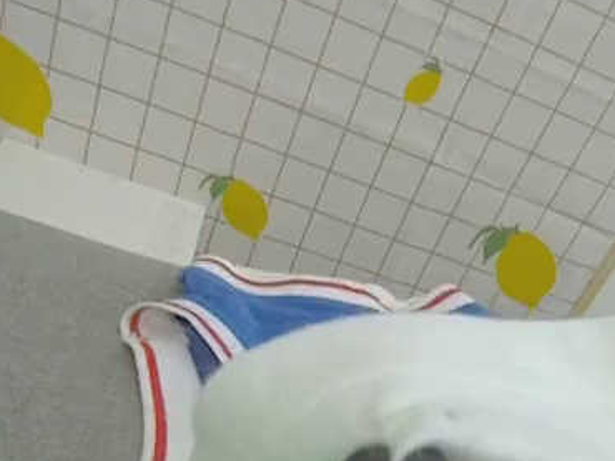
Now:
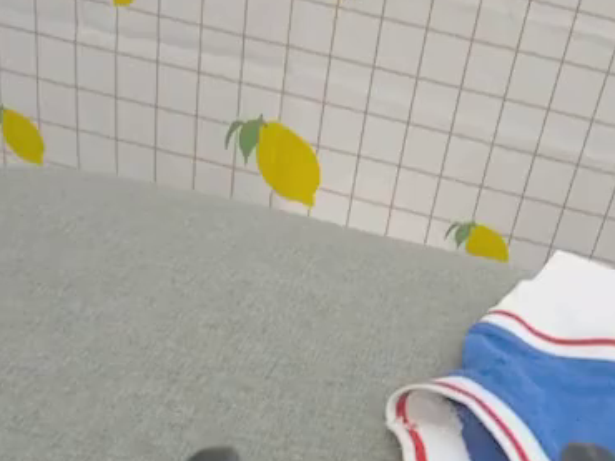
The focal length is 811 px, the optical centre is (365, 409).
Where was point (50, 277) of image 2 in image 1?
out of view
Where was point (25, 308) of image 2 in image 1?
out of view
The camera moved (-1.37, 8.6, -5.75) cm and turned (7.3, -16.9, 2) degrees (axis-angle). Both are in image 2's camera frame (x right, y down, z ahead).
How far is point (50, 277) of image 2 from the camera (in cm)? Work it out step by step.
In image 1: out of view, so can't triangulate
Depth by eye ≈ 36.5 cm
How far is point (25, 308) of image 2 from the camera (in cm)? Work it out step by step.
In image 1: out of view, so can't triangulate
Depth by eye ≈ 34.1 cm
